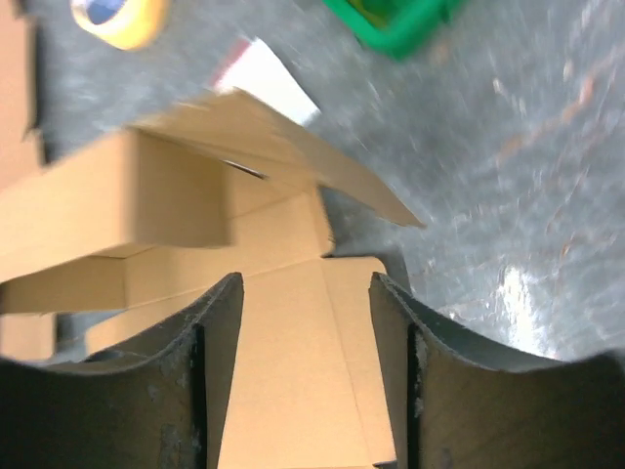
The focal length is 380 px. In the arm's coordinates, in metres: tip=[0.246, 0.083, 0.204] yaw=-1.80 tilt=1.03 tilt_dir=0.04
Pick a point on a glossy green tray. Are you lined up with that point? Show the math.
Glossy green tray: at (411, 20)
Going straight down, the gripper lands at: (399, 273)
Offset right in the image ~ 0.028 m
Offset up in the image ~ 0.180 m
Image right, in the arm's axes = (cos(yaw), sin(yaw)) = (cos(-1.80), sin(-1.80)) = (-0.227, -0.974)
Image up, in the arm's axes = (-sin(yaw), cos(yaw)) = (0.974, -0.227)
Move = offset right * image right + offset up * image up = 0.028 * (-0.227, -0.974) + 0.180 * (0.974, -0.227) = (0.169, -0.068) m
Goal = tip + move = (0.246, 0.083) + (0.169, -0.068) = (0.415, 0.015) m
Distance to move = sqrt(0.169**2 + (-0.068)**2) = 0.182 m
Lined up (within 0.02 m)? 0.182 >= 0.02, so no
